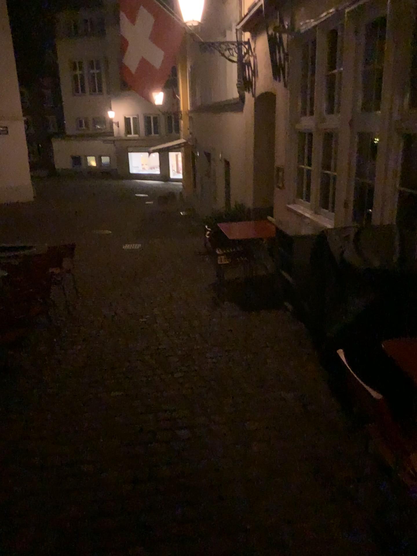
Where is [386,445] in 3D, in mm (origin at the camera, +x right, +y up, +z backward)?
(660, -639, -1703)

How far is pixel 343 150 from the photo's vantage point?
14.6ft

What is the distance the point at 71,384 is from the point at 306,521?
2.12 meters

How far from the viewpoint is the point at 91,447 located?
2.68 m

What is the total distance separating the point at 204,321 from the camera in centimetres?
482

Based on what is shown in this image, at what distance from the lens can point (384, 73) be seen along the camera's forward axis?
3533 mm

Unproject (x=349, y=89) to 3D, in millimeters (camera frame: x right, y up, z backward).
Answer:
(1298, 1671, -4219)

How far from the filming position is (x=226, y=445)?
2633 millimetres

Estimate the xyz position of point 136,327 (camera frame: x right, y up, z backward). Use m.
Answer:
(-0.72, -0.57, -4.70)

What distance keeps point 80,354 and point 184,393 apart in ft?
4.18

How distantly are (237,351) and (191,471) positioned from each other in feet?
5.45

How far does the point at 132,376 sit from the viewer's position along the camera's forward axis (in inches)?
144

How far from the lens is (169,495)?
2.23 meters

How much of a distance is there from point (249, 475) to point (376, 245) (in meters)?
1.61

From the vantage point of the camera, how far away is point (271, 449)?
100 inches

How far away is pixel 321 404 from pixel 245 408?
0.50 metres

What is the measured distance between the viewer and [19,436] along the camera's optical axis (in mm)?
2803
